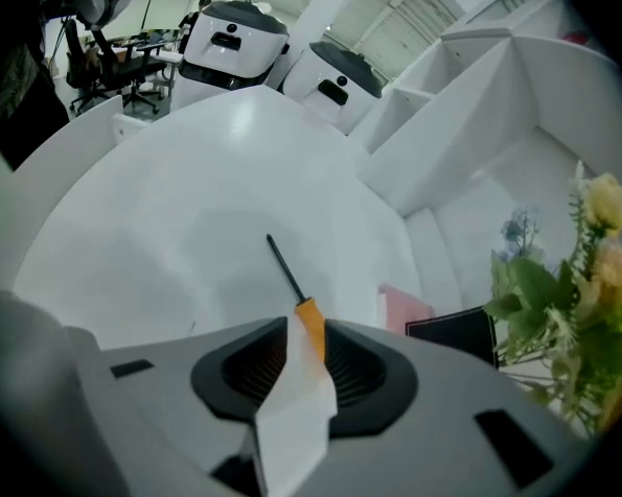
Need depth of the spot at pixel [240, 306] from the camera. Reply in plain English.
Close to 4.9 inches.

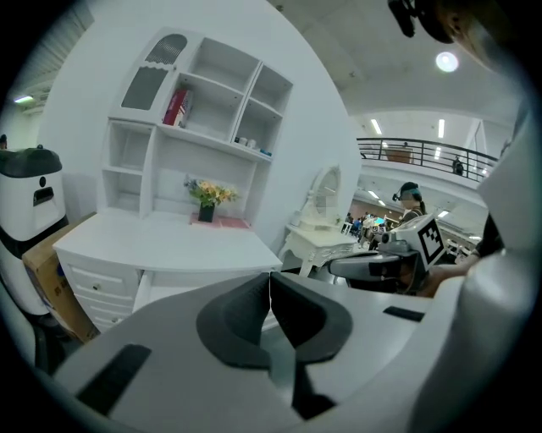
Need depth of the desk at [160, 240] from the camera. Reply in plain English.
Close to 18.2 inches.

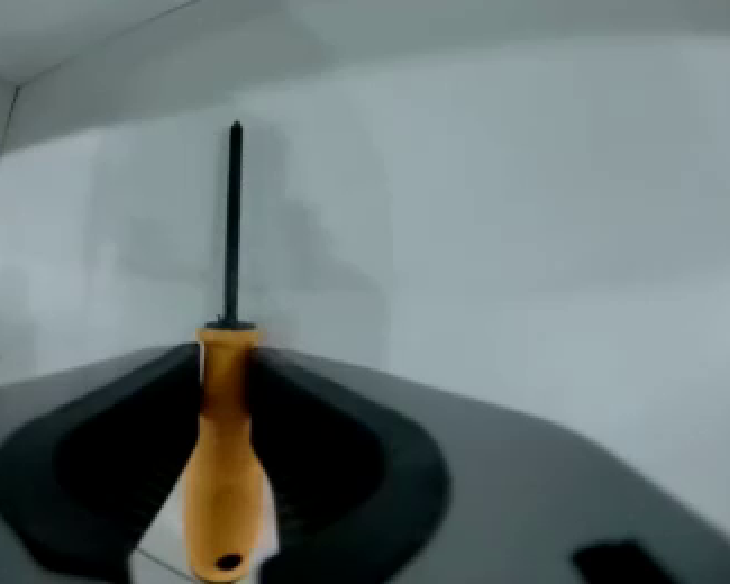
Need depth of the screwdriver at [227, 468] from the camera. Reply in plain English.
Close to 4.7 inches.

